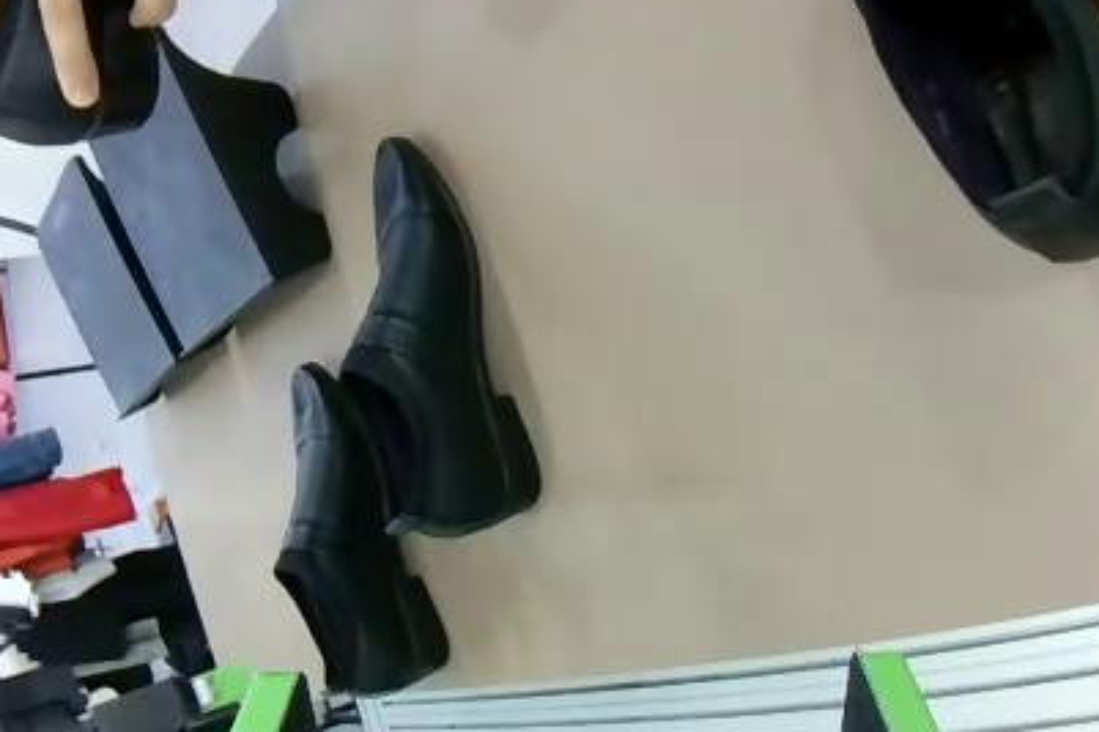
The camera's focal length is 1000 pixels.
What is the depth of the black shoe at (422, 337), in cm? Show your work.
Real size ≈ 9.1 cm
Opposite edges: (347, 359), (482, 321)
Size in pixels = sqrt((482 - 347)^2 + (359 - 321)^2) = 140 px
Distance = focal length * real size / size in pixels = 1000 * 9.1 / 140 = 65.0 cm
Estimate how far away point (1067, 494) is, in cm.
39.3
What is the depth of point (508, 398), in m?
0.653
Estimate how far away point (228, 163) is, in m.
0.750
